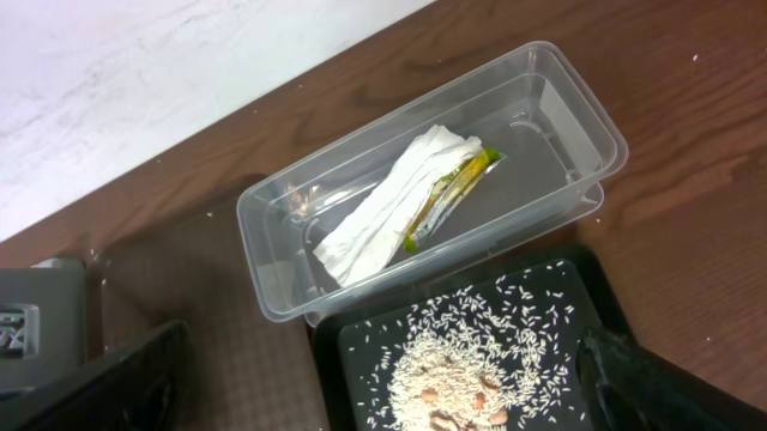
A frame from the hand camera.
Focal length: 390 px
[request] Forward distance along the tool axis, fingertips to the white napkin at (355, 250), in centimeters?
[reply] approximately 28.5 cm
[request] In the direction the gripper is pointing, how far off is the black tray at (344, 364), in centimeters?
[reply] approximately 22.7 cm
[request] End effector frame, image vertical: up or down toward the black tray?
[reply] down
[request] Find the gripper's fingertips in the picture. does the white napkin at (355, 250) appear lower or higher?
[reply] higher
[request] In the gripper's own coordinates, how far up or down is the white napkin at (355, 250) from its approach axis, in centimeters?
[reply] down: 13.5 cm
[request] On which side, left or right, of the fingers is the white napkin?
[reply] left
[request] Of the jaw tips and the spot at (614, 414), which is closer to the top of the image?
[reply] the jaw tips
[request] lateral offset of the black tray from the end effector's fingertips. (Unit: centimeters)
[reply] left: 3.8 cm
